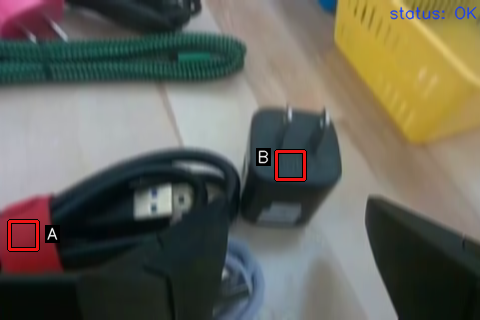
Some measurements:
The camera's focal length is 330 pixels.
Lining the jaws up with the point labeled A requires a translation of 9 centimeters to the left and 0 centimeters down.
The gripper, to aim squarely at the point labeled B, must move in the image up.
